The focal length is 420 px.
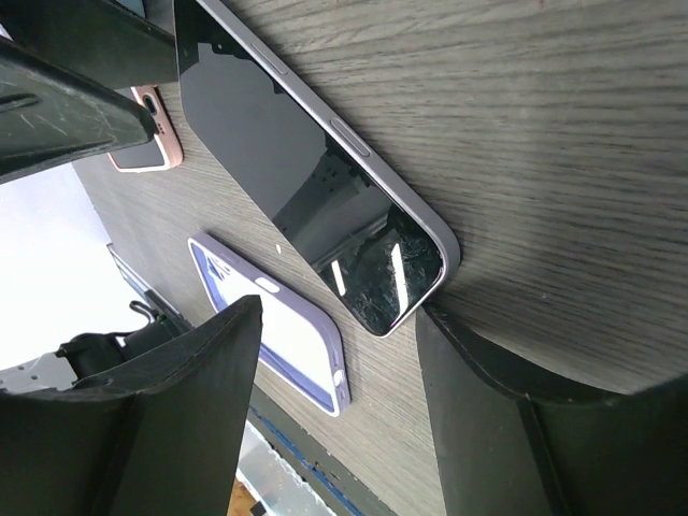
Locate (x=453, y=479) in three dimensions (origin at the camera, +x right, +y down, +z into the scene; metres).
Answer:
(0.026, 0.054, 0.101)

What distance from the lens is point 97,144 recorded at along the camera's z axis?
154 millimetres

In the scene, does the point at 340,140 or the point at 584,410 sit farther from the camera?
the point at 340,140

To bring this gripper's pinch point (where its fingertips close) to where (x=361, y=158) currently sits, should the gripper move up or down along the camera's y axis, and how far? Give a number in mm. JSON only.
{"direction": "up", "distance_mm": 48}

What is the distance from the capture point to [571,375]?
0.380 ft

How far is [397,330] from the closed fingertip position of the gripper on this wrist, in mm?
35

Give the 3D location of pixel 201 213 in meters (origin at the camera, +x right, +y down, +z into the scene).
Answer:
(-0.098, -0.030, 0.285)

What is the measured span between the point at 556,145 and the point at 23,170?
175 mm

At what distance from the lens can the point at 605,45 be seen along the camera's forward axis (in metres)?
0.075

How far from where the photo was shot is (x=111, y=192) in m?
0.501

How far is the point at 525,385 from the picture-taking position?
73 mm

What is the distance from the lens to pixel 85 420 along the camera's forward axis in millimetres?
50

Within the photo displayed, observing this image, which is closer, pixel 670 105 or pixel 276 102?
pixel 670 105

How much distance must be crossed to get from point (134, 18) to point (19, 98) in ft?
0.205

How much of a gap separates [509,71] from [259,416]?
1.421 ft

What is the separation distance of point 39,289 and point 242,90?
765mm

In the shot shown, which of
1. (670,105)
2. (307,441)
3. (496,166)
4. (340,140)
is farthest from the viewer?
(307,441)

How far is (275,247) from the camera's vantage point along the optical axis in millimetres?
222

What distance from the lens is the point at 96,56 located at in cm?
18.5

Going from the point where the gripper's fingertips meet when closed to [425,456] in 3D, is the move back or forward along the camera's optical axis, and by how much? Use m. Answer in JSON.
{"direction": "forward", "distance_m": 0.056}

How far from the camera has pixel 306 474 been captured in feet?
1.324

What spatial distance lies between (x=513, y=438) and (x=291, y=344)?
210 mm

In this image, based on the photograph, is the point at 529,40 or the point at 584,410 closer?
the point at 584,410

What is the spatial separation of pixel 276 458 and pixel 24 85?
447 mm

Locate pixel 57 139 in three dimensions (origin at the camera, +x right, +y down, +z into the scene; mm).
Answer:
(-105, -43, 152)

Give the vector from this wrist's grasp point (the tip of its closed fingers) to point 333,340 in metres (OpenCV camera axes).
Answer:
(-0.003, 0.023, 0.059)

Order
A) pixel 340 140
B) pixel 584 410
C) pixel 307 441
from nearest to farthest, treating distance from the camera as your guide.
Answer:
pixel 584 410 < pixel 340 140 < pixel 307 441
